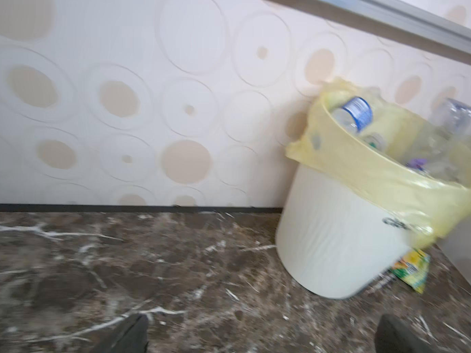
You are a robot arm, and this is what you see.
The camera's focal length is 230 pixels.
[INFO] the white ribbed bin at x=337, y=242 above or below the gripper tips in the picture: above
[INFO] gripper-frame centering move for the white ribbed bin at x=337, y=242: right: 12.3 centimetres, down: 13.2 centimetres
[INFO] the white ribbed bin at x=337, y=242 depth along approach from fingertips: 22.8 centimetres
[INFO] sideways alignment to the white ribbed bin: right: 12.3 centimetres
